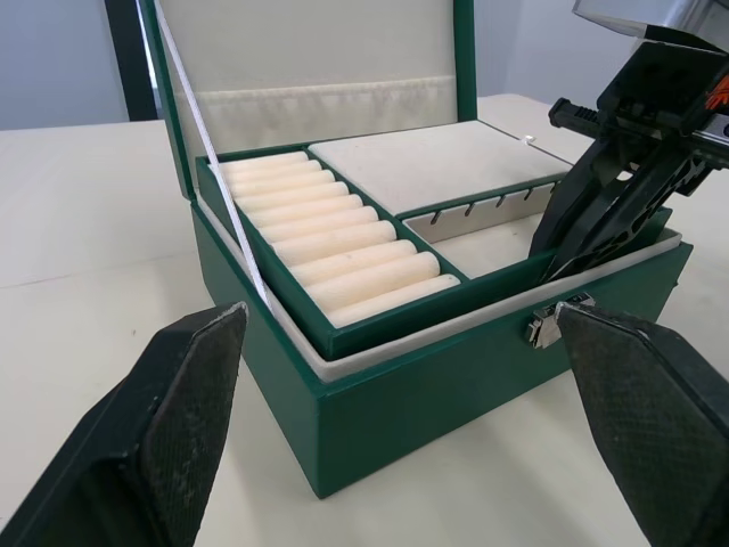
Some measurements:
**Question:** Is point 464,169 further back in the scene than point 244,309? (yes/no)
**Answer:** Yes.

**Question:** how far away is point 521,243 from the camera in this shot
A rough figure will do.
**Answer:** It's about 233mm away.

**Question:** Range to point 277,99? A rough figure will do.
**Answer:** Around 280mm.

